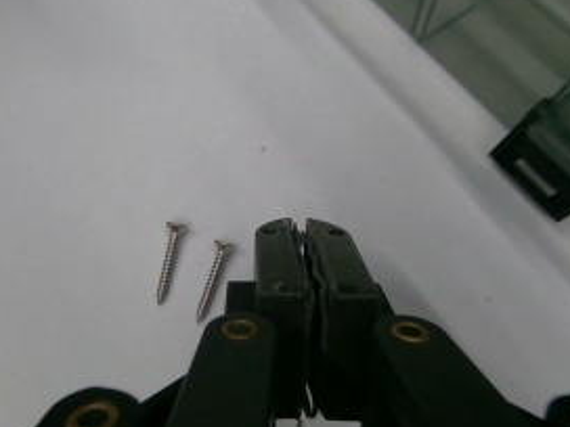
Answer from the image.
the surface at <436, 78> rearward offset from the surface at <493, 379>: 30 millimeters
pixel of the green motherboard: not in the image
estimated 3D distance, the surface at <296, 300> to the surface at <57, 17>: 160 millimeters
